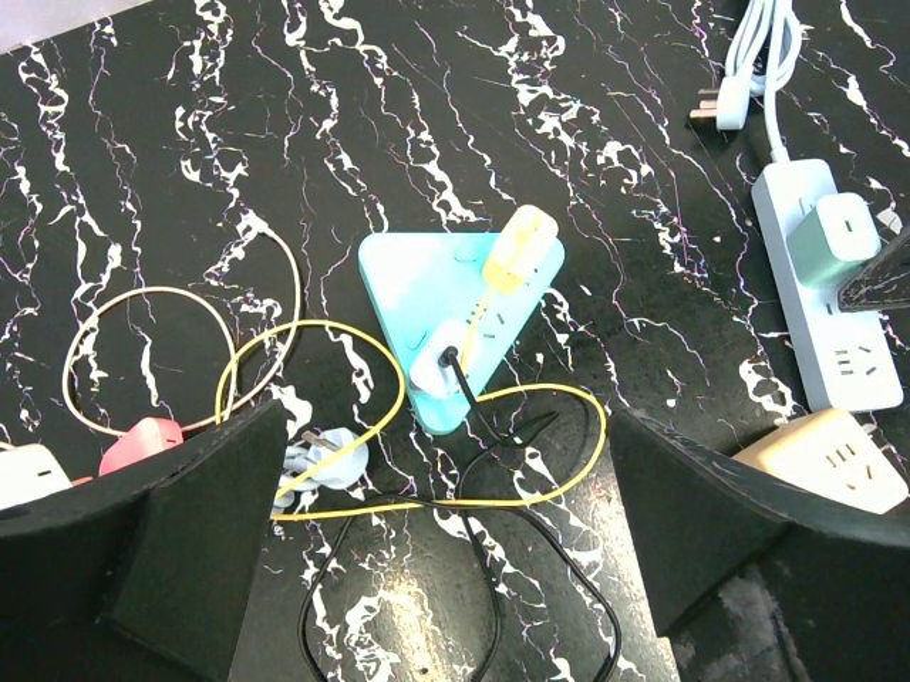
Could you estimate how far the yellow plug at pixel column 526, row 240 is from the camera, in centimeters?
31.5 cm.
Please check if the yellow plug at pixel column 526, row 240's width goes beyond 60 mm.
No.
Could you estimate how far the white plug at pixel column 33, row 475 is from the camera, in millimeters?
273 mm.
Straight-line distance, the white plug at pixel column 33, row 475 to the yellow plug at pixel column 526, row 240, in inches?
11.1 in.
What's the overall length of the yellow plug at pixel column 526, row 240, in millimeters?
60 mm.
